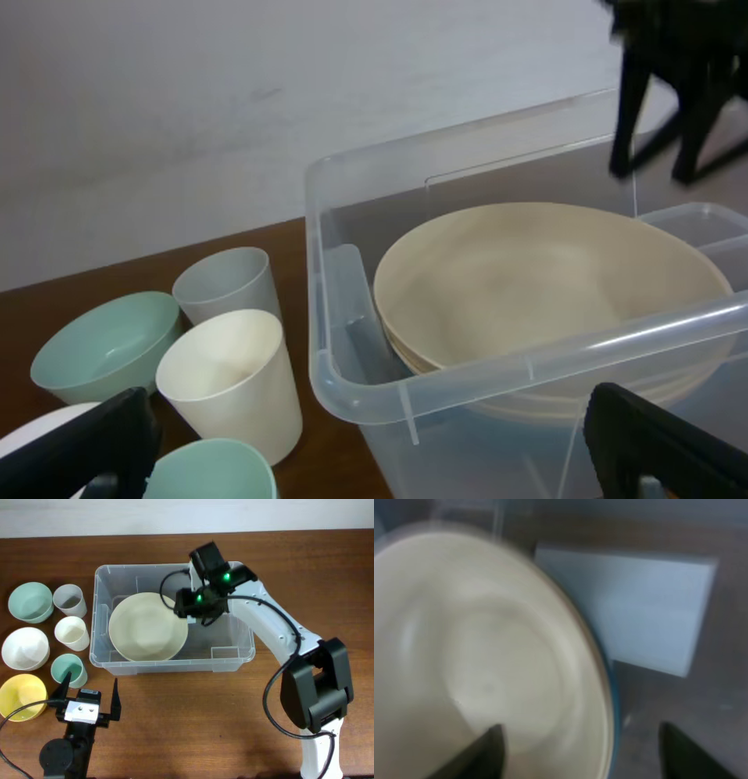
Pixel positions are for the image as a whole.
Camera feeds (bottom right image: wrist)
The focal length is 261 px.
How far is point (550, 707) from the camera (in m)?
0.20
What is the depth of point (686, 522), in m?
0.16
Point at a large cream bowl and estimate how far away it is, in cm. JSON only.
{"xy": [466, 666], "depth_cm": 21.9}
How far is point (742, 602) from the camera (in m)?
0.15
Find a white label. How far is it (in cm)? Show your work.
Pixel: (643, 611)
Opposite edges: (619, 660), (626, 555)
Size in the image = √((626 - 619)² + (660 - 555)²) = 105 px
Actual size ≈ 7.2 cm
Distance from the camera = focal length × actual size / size in the image = 261 × 7.2 / 105 = 17.9 cm
